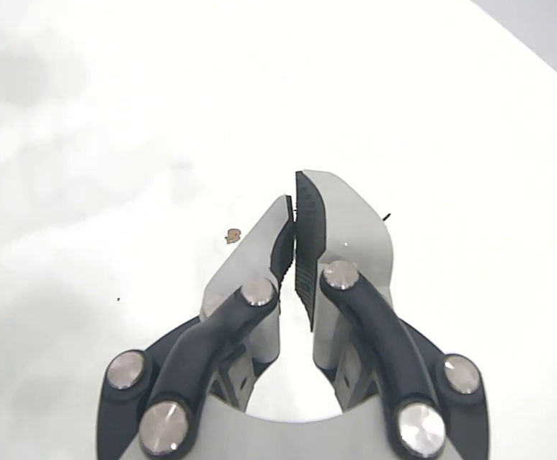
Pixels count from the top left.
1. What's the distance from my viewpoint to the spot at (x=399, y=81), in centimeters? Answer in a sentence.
The z-distance from the camera to the spot at (x=399, y=81) is 33.1 cm.
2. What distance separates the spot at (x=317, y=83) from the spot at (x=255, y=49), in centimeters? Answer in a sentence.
Between the spot at (x=317, y=83) and the spot at (x=255, y=49), the distance is 6.7 cm.
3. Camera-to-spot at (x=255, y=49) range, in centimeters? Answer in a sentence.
The estimated depth of the spot at (x=255, y=49) from the camera is 31.0 cm.
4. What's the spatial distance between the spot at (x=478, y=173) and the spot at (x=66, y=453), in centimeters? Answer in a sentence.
The spot at (x=478, y=173) and the spot at (x=66, y=453) are 41.2 cm apart.
